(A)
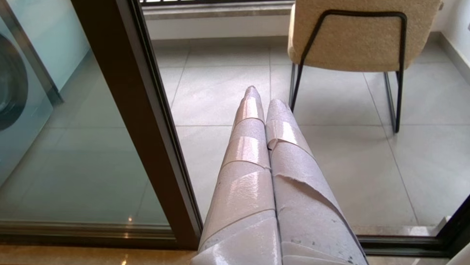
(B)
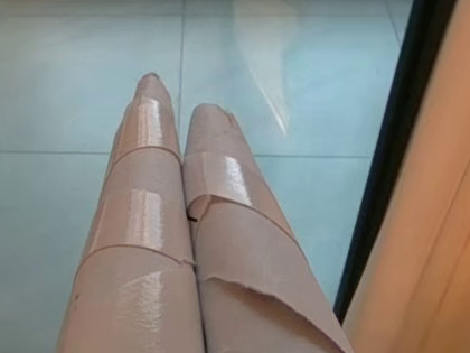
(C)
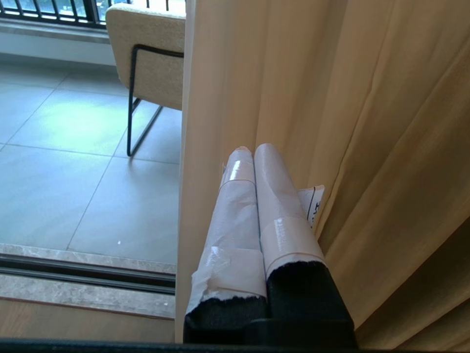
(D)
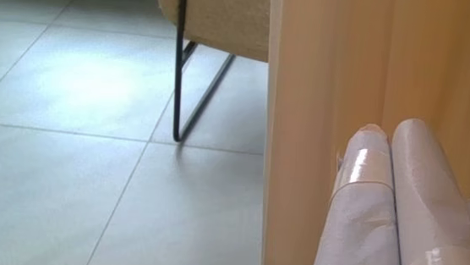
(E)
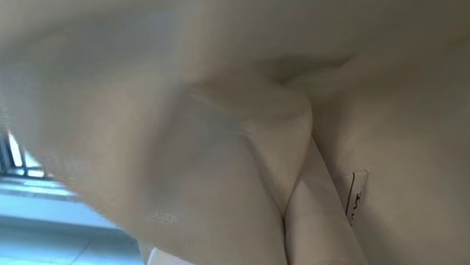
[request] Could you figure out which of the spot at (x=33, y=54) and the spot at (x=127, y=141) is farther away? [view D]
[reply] The spot at (x=33, y=54).
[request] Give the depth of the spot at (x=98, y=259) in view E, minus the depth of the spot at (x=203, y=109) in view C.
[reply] 173.8 centimetres.
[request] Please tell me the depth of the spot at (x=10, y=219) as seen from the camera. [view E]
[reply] 235.3 centimetres.
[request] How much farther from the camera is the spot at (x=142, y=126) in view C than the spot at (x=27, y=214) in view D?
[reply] 27.5 centimetres.
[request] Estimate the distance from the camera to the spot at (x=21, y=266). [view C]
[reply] 119.7 centimetres.
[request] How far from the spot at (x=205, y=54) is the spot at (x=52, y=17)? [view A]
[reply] 172.1 centimetres.
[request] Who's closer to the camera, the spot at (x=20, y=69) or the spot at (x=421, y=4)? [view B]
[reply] The spot at (x=421, y=4).
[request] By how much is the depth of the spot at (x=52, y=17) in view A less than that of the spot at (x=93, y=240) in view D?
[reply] 95.2 centimetres.
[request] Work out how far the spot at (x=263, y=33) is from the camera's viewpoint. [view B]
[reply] 65.4 centimetres.
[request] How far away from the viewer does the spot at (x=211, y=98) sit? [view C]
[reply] 36.6 centimetres.
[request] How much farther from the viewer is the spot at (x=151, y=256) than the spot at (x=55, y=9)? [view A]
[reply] 64.6 centimetres.
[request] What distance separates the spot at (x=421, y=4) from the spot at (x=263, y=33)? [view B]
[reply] 12.9 centimetres.
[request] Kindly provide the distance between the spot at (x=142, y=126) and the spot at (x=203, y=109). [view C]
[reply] 161.0 centimetres.
